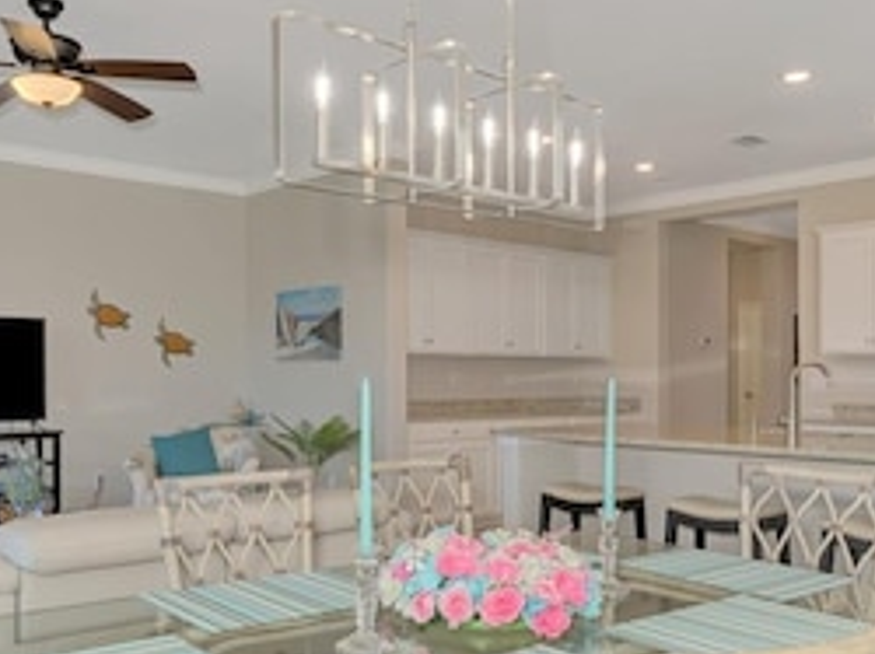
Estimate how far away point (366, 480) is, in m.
1.771
